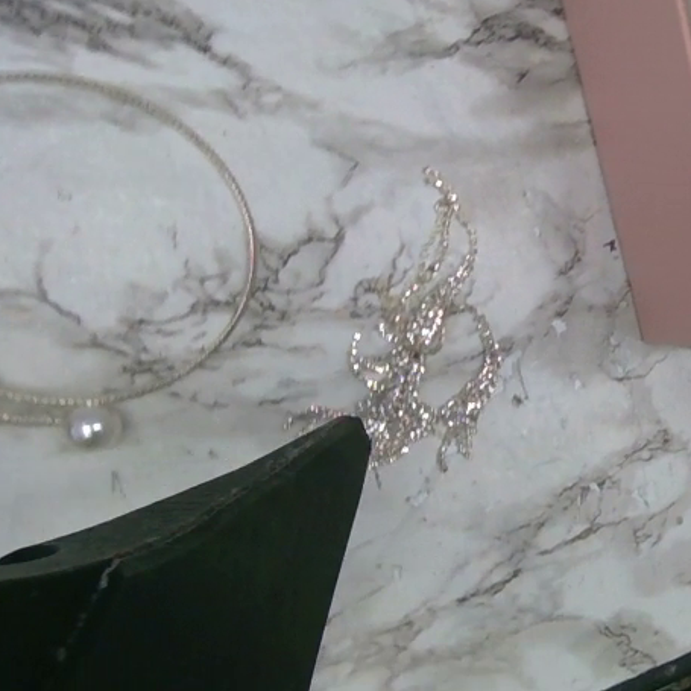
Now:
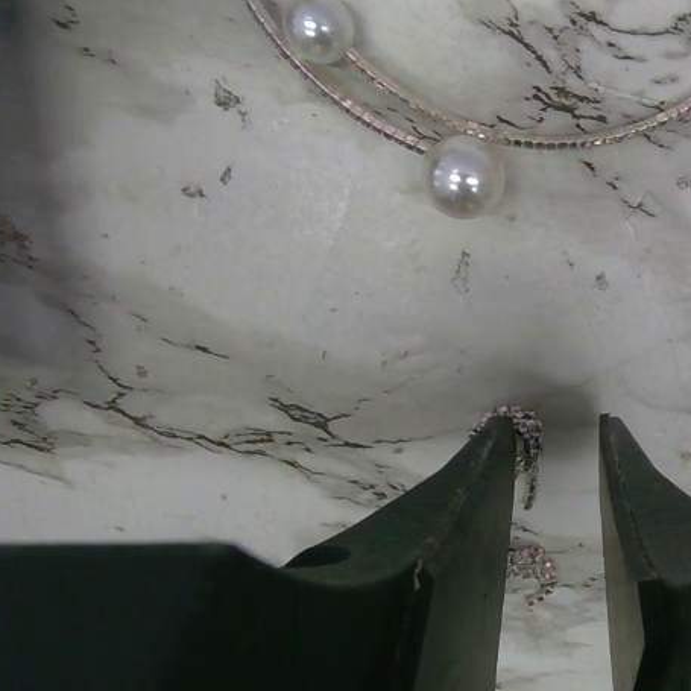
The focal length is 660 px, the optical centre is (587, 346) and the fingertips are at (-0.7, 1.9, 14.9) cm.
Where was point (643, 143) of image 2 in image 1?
[202, 371]
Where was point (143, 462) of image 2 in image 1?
out of view
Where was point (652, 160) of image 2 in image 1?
[211, 377]
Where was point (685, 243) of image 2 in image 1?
[254, 413]
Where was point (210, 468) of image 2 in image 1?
out of view
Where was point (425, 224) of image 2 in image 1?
[79, 466]
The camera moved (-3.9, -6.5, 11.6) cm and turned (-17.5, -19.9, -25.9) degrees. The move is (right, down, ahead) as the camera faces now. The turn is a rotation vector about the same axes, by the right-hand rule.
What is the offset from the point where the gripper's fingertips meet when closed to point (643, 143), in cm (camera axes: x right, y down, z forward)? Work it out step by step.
In image 1: (202, 371)
Lens distortion: small
Corrected for the turn = (202, 371) rotated by (17.5, 19.9, 25.9) degrees = (515, 65)
Disparity in x = 515 - 643 = -128 px
Pixels from centre = 515 - 587 = -72 px
Depth = (focal length * move right - pixels from centre * move ahead) / disparity = (660 * (-3.9) - (-72) * 11.6) / (-128) = (-2574 - (-835.2)) / (-128) = -1738.8 / (-128) = 13.6 cm
Right of the camera = (x - centre x) * depth / focal length = (643 - 587) * 13.6 / 660 = 1.2 cm
Down from the camera = (y - centre y) * depth / focal length = (143 - 346) * 13.6 / 660 = -4.2 cm
From the fingertips = (right, down, depth) - fingertips = (1.2, -4.2, 13.6) - (-0.7, 1.9, 14.9) = (1.9, -6.1, -1.3) cm
Between the fingers? no
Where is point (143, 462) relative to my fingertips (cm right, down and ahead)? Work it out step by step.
In image 1: out of view, so can't triangulate
Estimated depth: about 15.6 cm
Right of the camera = (x - centre x) * depth / focal length = (143 - 587) * 15.6 / 660 = -10.5 cm
Down from the camera = (y - centre y) * depth / focal length = (462 - 346) * 15.6 / 660 = 2.7 cm
From the fingertips = (right, down, depth) - fingertips = (-10.5, 2.7, 15.6) - (-0.7, 1.9, 14.9) = (-9.8, 0.8, 0.7) cm
Between the fingers? no
